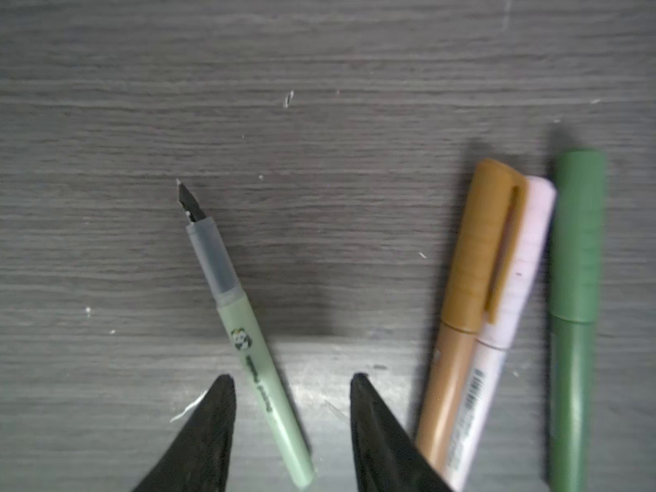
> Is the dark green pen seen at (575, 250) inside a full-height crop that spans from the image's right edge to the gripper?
Yes.
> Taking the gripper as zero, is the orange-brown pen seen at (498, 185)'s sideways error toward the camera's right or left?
Right.
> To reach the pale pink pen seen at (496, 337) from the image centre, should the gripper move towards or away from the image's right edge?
Towards.
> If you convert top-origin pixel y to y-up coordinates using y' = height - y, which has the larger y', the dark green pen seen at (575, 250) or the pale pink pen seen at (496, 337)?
The dark green pen.
